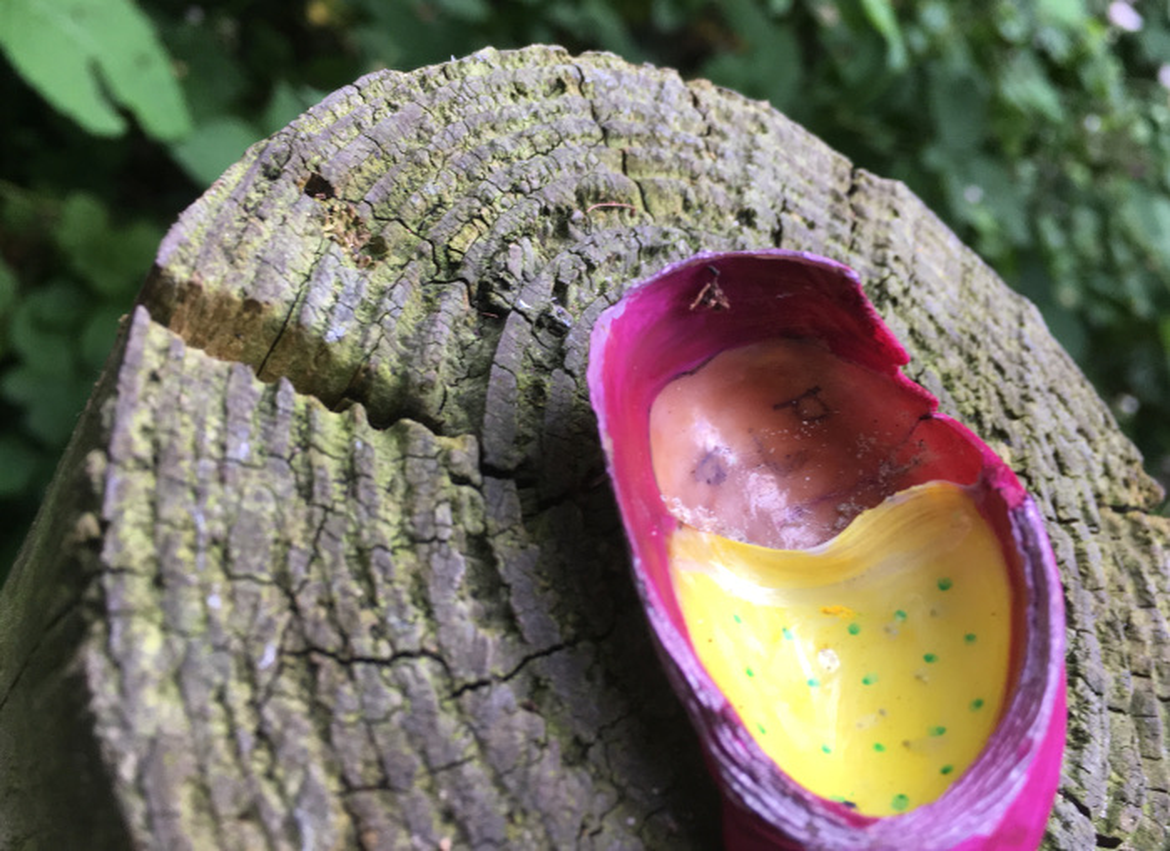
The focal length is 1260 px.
Tell me how wide the brown blob is. Use inches. Use a full sentence. -> In reality, the brown blob is 0.9 in wide.
Any idea how wide the yellow object inside shell at column 859, row 646 is? Use inches. Use a full sentence. -> Side to side, the width of the yellow object inside shell at column 859, row 646 is about 1.0 in.
distance camera the brown blob
Use inches. Use a full sentence. -> The distance from the camera to the brown blob is 4.2 in.
